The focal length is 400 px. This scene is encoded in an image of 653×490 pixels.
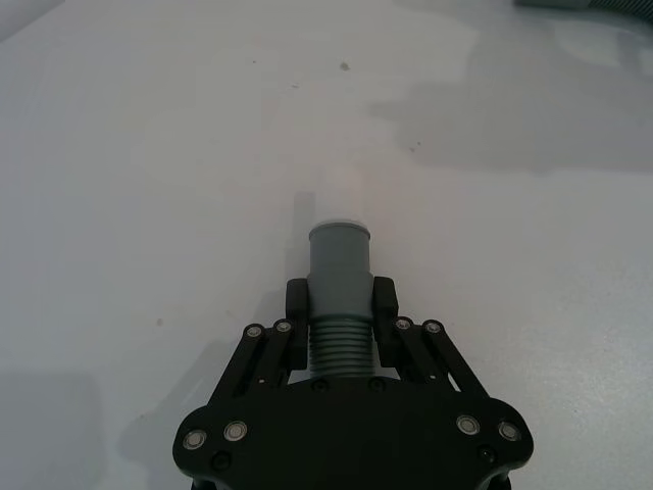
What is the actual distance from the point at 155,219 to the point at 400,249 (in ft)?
0.389

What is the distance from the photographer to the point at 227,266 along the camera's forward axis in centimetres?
18.6

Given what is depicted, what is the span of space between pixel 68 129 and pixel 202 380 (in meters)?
0.155

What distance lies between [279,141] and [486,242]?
0.390 ft

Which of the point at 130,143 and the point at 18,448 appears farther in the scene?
the point at 130,143

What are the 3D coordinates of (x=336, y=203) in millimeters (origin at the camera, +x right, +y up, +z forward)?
(5, 22, 201)

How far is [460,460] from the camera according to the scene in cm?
9.3

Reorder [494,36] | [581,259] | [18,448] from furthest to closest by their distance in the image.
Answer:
[494,36]
[581,259]
[18,448]

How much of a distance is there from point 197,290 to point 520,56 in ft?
0.800

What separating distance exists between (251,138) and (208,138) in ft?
0.075

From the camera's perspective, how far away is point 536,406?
0.541ft

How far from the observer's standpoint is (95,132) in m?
0.214

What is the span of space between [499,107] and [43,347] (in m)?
0.262

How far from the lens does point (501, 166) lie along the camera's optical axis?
216mm

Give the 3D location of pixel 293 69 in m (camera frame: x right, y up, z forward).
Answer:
(-0.019, 0.105, 0.237)

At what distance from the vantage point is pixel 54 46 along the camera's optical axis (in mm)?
238

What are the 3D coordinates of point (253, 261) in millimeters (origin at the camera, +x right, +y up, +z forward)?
(-34, -7, 188)

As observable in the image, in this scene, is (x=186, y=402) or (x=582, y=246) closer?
(x=186, y=402)

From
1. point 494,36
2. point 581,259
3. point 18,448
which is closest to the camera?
point 18,448

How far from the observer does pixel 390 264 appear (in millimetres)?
185

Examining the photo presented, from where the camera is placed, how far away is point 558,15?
0.279m

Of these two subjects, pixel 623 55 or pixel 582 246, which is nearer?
pixel 582 246

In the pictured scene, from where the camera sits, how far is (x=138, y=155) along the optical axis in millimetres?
209
